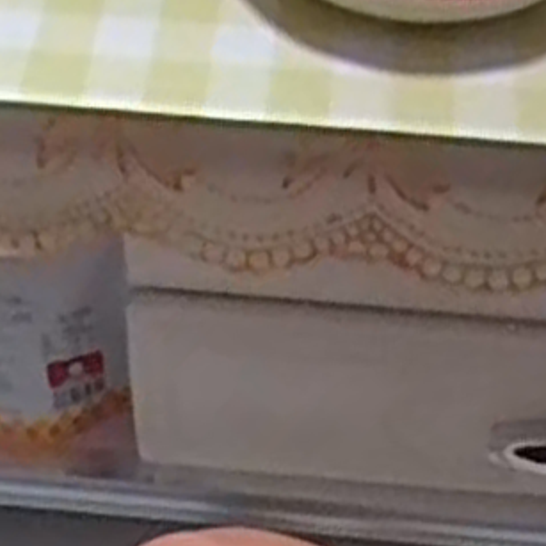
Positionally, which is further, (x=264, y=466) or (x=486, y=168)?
(x=264, y=466)

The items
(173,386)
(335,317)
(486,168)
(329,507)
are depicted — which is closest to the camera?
(486,168)

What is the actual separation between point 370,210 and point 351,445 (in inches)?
9.63

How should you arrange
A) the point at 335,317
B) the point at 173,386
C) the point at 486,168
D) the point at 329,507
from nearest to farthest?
the point at 486,168 < the point at 335,317 < the point at 173,386 < the point at 329,507

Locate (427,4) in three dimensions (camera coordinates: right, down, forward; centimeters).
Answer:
(7.6, -13.2, 68.3)

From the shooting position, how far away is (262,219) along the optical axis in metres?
0.693

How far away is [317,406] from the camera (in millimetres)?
852

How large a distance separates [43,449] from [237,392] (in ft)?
0.580

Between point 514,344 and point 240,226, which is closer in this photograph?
point 240,226

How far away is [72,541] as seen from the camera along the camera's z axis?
3.328ft

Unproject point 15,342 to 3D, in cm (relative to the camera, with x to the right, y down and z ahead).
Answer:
(-16.7, 4.5, 87.9)

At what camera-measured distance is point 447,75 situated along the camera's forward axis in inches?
27.35

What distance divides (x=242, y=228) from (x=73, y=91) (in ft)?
0.373

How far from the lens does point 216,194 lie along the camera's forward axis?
0.681 meters

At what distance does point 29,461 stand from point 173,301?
0.234 m

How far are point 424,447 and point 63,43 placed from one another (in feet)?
1.176

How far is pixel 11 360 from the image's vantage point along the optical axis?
2.923 feet

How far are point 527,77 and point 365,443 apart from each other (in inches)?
11.78

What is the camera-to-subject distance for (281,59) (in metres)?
0.665

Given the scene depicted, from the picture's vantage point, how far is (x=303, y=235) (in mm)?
701

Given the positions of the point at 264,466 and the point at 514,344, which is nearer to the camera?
the point at 514,344

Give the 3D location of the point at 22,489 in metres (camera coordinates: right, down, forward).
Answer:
(-0.186, 0.161, 1.000)

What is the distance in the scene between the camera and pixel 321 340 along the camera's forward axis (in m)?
0.789
